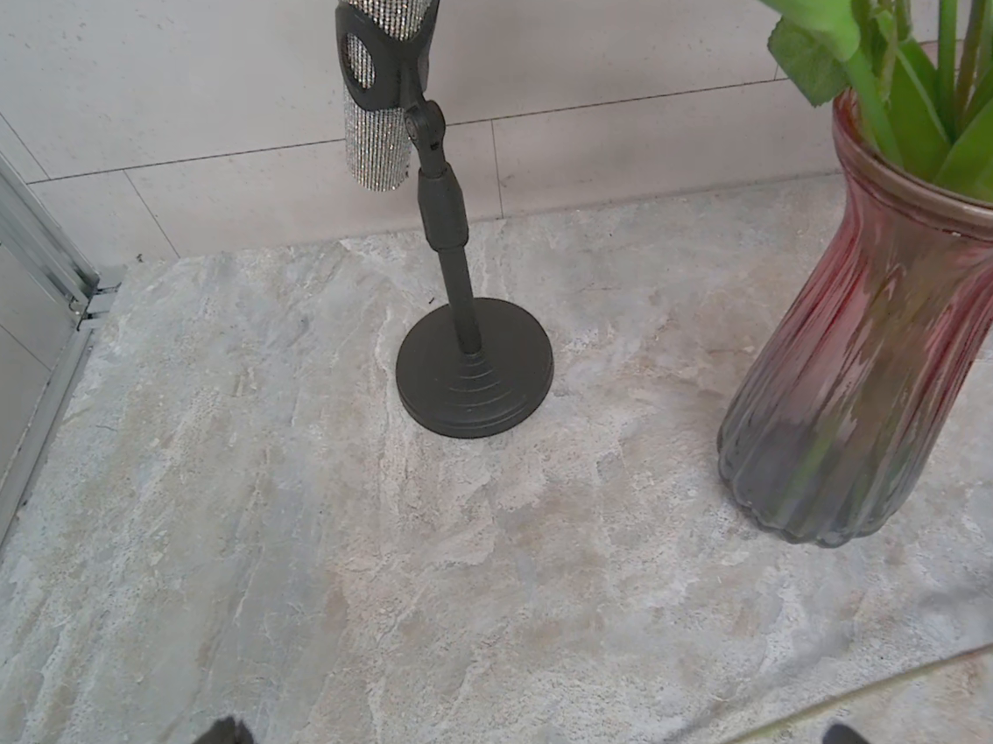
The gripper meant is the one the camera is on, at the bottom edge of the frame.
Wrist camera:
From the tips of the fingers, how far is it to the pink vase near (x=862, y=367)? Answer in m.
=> Close to 0.222 metres.
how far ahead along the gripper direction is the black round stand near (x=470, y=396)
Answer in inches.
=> Looks like 11.6 inches.
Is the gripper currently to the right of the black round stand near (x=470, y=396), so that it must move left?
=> Yes.
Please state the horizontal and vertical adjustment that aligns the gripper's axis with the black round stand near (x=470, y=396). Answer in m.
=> It's 0.043 metres to the left and 0.085 metres down.
